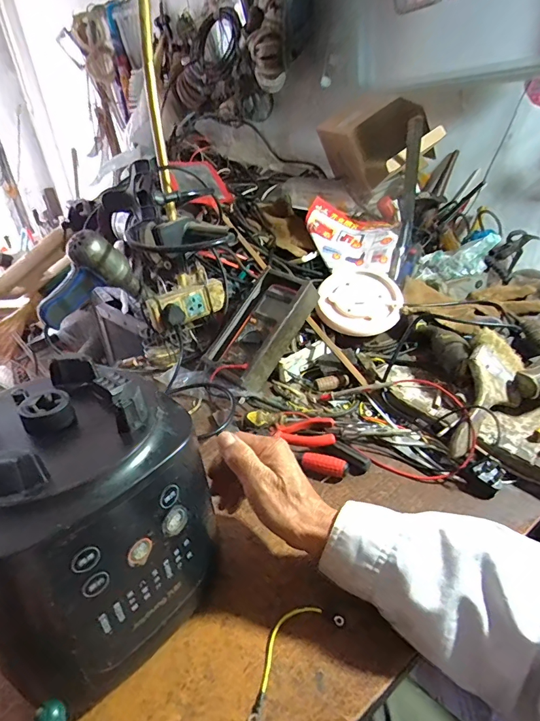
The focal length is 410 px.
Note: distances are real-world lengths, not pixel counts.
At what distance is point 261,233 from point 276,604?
76.6cm

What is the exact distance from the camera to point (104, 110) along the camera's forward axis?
2.22 metres

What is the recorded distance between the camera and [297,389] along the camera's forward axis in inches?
26.36

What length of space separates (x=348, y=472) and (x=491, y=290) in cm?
51.5

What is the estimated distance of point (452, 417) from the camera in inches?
21.53

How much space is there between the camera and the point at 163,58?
69.48 inches

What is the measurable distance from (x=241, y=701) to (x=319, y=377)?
1.456ft

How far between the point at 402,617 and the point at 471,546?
81 mm

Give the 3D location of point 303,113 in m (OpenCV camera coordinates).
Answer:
(0.107, -0.786, 1.294)

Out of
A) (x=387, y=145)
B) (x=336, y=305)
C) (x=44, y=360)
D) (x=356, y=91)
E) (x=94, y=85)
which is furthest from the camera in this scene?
(x=94, y=85)

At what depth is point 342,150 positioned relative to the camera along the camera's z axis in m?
0.98

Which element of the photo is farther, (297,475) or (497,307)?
(497,307)

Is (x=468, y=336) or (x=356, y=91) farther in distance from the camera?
(x=356, y=91)

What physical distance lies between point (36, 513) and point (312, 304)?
529 millimetres

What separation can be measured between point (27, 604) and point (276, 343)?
1.549 ft

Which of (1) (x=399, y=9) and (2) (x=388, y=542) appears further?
(1) (x=399, y=9)

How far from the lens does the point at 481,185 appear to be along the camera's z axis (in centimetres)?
94.5

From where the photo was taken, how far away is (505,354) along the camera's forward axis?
58.4cm

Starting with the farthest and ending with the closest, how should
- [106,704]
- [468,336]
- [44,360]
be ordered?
[44,360], [468,336], [106,704]

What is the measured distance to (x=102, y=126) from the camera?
2284 mm

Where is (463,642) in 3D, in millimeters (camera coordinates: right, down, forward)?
(149, 217, 313)

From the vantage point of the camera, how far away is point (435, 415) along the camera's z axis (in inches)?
22.25

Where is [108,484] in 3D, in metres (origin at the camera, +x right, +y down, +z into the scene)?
(-0.104, 0.080, 0.261)
